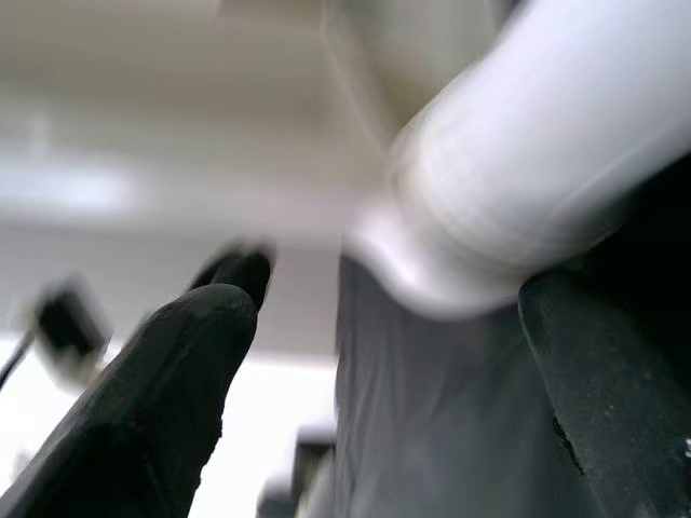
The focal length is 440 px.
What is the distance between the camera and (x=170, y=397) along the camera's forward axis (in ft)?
0.205

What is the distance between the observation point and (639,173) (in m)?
0.071

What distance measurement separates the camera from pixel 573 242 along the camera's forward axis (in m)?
0.086

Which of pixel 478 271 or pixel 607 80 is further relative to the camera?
pixel 478 271

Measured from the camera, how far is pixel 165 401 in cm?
6.2

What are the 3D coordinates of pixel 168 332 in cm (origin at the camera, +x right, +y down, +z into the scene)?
(-2.8, 1.3, 6.9)

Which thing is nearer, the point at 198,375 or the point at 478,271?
the point at 198,375

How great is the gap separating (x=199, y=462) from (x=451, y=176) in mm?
72

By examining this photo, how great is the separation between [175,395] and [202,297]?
0.074ft

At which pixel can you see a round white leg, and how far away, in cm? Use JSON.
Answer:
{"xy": [539, 172], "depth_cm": 7.6}

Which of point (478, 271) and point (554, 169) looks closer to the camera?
point (554, 169)

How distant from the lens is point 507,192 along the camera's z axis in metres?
0.082

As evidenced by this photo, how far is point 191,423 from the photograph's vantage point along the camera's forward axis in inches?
2.70

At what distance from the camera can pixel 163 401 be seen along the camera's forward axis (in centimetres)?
6.1

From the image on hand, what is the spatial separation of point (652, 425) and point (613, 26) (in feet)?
0.186

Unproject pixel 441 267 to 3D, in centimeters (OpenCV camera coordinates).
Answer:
(2.5, 0.3, 11.2)

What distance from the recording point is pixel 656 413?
0.199 feet
